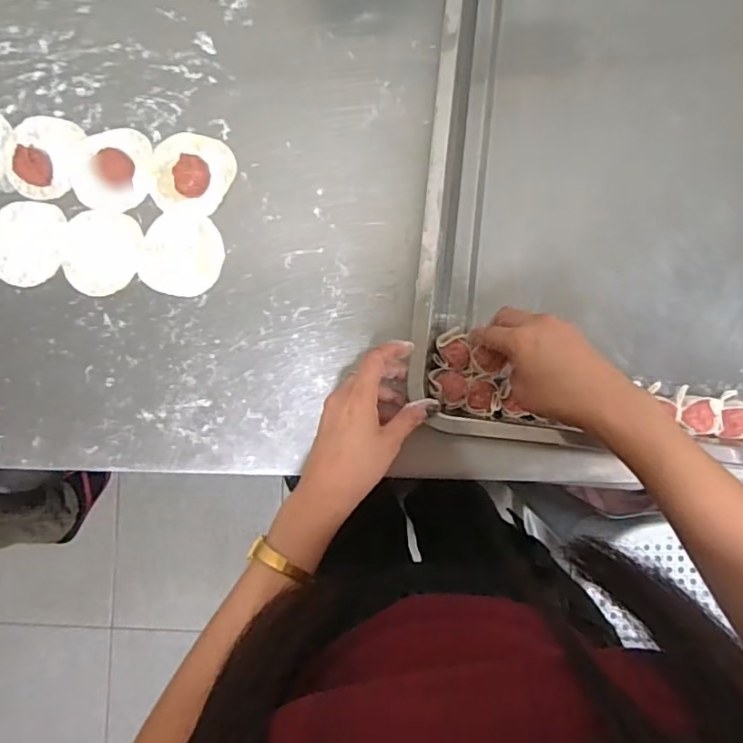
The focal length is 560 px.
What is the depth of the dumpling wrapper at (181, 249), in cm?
53.8
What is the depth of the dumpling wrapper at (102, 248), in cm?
54.1
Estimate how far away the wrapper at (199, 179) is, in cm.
53.5
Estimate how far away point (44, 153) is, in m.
0.536
